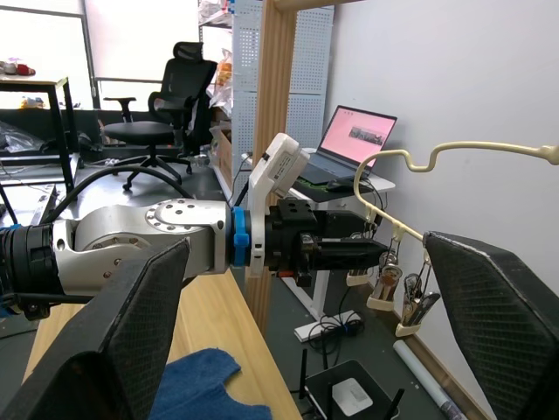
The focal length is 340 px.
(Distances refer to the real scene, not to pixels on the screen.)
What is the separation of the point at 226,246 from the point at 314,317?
1241mm

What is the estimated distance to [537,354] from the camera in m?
0.061

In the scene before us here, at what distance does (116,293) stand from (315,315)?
140.3cm

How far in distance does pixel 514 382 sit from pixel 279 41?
43.0 cm

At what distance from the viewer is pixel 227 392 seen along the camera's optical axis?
0.409 metres

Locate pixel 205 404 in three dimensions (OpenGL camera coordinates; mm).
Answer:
(-86, -227, -392)

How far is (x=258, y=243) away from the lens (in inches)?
10.22

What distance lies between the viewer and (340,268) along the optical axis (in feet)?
0.914

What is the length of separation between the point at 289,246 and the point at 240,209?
0.160 feet

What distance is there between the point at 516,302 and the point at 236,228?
8.35 inches

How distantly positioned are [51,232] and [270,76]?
0.313 meters

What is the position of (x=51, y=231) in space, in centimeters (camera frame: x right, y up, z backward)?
(-15.2, -1.6, -22.5)

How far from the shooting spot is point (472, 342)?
0.266 ft

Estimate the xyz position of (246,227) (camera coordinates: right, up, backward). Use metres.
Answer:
(-0.026, -0.015, -0.265)

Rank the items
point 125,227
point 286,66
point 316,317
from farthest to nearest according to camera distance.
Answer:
point 316,317 > point 286,66 > point 125,227

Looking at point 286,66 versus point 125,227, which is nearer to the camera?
point 125,227

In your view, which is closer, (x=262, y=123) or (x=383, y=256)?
(x=383, y=256)

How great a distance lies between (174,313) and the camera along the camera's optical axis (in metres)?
0.093

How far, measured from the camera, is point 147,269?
3.05 inches

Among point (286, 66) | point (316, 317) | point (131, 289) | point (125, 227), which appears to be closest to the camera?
point (131, 289)

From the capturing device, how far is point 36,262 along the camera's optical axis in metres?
0.214

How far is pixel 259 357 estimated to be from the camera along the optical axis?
0.470m

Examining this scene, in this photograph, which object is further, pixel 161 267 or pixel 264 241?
pixel 264 241
